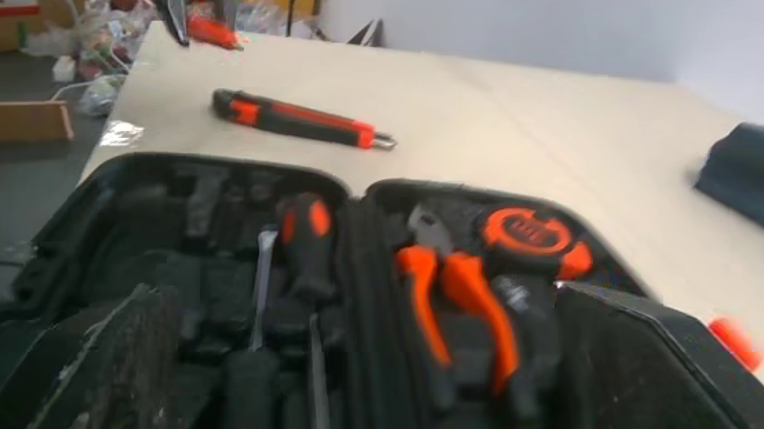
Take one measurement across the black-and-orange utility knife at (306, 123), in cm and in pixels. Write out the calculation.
Real size ~ 15.5 cm
Edge pixels: (213, 101), (394, 145)
Apparent size = sqrt((394 - 213)**2 + (145 - 101)**2) = 186 px
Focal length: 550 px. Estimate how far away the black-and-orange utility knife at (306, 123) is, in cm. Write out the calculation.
Distance from the camera = focal length * real size / apparent size = 550 * 15.5 / 186 = 45.8 cm
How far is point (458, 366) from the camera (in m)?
0.231
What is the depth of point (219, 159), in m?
0.331
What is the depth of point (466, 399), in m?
0.225
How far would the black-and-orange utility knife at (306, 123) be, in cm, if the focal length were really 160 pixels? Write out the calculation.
Distance from the camera = focal length * real size / apparent size = 160 * 15.5 / 186 = 13.3 cm
